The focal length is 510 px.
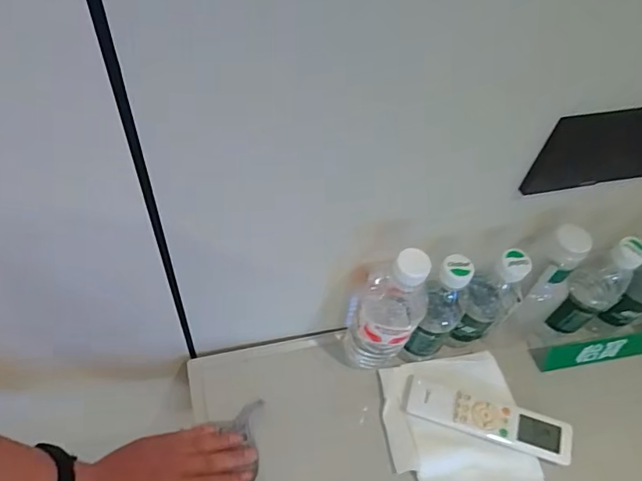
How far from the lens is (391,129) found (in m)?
0.42

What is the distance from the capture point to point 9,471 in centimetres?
39.4

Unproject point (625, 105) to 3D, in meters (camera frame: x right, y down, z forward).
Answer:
(0.264, -0.116, 0.443)

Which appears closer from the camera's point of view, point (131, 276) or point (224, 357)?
point (131, 276)

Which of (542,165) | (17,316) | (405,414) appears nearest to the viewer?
(17,316)

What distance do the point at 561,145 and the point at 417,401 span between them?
31.8 centimetres

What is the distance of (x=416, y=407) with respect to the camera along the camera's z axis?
22.85 inches

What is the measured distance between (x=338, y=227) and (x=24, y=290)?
0.952ft

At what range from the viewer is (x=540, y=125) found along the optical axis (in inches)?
17.09

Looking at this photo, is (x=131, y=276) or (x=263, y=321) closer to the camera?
(x=131, y=276)

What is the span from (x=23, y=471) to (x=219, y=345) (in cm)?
24.4

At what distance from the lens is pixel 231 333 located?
0.61 metres

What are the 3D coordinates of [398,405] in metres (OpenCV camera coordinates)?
(0.092, 0.197, 0.590)

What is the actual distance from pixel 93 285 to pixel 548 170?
0.43 m

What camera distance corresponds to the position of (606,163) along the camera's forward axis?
1.611ft

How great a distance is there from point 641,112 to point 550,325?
280mm

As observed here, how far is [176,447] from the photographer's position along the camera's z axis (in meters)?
0.51

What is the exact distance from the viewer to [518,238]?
57.3cm

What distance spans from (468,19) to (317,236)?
282 mm

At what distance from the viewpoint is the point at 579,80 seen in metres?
0.40

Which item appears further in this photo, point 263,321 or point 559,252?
point 263,321

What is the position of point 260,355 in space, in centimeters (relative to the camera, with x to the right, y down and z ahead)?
(-7.5, 14.5, 62.5)

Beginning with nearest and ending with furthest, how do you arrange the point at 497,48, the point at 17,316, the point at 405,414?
the point at 497,48, the point at 17,316, the point at 405,414
